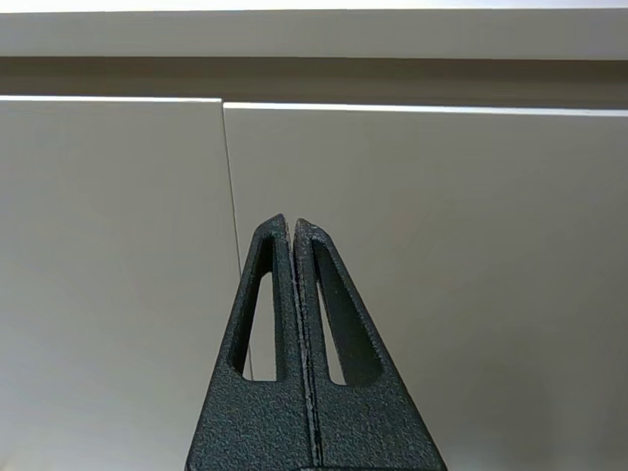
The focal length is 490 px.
The spot at (471, 146) sits 284 mm from the camera.
The spot at (255, 79) sits 269 mm from the camera.
The spot at (191, 17) sits 248 mm from the camera.
The spot at (57, 2) sits 251 mm from the camera.
The spot at (104, 28) sits 250 mm from the camera.
The spot at (159, 218) sits 323 mm from the camera.
